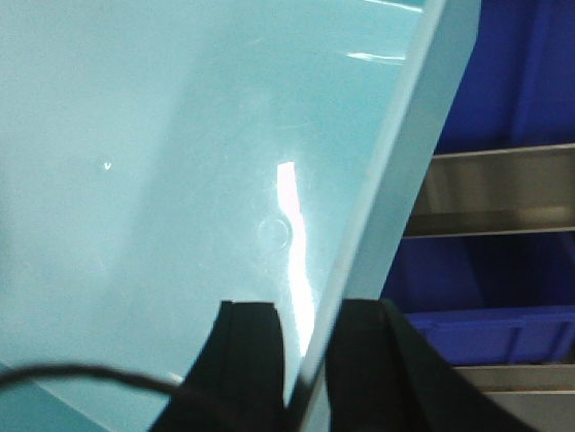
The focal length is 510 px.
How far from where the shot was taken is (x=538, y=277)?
33.97 inches

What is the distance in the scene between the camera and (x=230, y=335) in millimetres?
94

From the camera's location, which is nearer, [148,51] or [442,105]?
[442,105]

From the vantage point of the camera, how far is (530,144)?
414mm

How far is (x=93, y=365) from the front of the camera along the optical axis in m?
0.25

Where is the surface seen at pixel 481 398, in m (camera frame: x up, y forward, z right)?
(-0.027, 0.076, 0.029)

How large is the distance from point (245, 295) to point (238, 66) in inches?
4.00

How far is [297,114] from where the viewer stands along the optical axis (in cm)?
21.4

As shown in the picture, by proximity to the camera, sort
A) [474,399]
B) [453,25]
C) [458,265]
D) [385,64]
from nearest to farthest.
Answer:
[474,399], [453,25], [385,64], [458,265]

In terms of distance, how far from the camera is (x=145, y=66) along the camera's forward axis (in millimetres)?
248

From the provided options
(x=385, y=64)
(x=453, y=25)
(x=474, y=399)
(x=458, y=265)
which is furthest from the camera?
(x=458, y=265)

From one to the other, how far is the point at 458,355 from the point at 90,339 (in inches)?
27.79

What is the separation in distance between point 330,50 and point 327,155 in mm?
46

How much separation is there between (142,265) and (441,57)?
160 mm

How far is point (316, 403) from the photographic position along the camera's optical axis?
10.9 centimetres

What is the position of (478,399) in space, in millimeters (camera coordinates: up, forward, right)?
(-27, 75, 28)

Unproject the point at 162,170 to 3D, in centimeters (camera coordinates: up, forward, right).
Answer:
(2.1, 23.7, -5.7)

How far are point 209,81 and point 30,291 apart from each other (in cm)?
13.4

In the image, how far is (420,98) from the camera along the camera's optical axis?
4.96 inches

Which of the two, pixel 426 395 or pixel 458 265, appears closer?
pixel 426 395

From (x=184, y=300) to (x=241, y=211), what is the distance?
0.150 feet

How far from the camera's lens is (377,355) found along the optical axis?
0.09 metres

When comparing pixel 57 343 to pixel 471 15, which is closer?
pixel 471 15
